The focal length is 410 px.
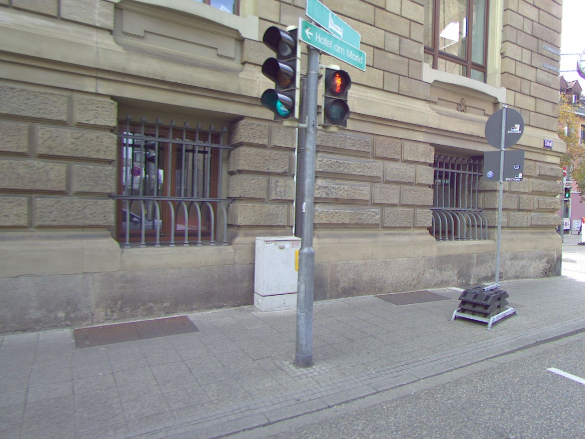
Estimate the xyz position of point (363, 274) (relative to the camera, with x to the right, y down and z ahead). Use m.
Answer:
(1.20, 0.89, 6.80)

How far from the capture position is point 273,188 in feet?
20.5

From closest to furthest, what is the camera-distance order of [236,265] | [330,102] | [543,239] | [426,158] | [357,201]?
[330,102] < [236,265] < [357,201] < [426,158] < [543,239]

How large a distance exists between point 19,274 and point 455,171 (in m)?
8.34

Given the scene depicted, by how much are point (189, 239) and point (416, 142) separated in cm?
432

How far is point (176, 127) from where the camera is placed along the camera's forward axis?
631cm

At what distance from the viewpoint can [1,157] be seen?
15.6 feet

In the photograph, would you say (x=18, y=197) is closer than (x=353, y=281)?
Yes

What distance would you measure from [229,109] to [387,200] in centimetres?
309

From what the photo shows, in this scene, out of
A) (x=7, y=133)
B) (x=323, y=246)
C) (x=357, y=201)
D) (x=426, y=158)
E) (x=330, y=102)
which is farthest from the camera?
(x=426, y=158)

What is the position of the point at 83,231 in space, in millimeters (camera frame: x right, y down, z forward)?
(-2490, 136, 5189)

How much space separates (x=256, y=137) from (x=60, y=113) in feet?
7.87

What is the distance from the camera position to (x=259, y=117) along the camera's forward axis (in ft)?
20.1

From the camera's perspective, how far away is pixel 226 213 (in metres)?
6.34

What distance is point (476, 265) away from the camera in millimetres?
8230

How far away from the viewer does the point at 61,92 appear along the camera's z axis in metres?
4.95

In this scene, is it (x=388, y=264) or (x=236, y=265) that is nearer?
(x=236, y=265)

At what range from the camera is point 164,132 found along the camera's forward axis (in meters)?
6.22

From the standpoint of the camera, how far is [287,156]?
252 inches

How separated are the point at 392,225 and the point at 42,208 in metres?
5.17

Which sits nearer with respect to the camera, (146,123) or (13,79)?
(13,79)

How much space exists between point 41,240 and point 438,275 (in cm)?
633

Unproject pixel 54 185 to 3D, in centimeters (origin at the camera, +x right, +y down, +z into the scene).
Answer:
(-270, -37, 498)
